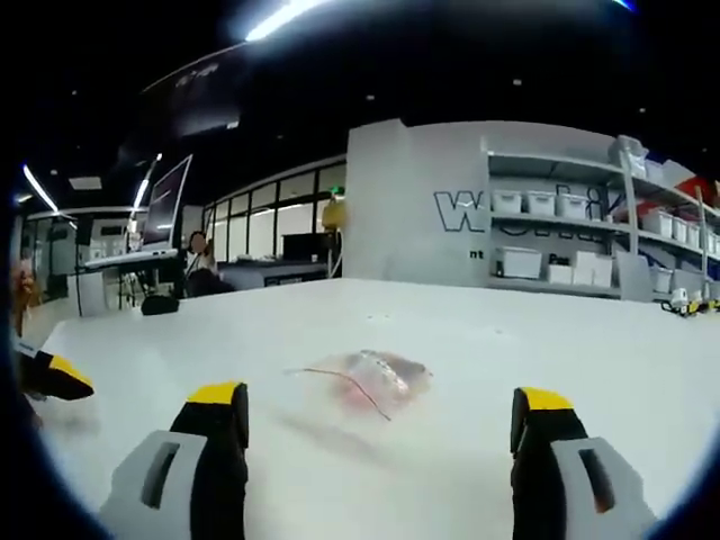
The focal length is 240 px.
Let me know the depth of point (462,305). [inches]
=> About 21.7 in.
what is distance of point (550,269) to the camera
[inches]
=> Estimated at 66.7 in.
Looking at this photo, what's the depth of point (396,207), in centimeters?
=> Roughly 266.3 cm from the viewpoint.
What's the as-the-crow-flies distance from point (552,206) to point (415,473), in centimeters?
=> My estimate is 230.3 cm.
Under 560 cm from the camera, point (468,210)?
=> yes
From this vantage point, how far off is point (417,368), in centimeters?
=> That's 22.2 cm.
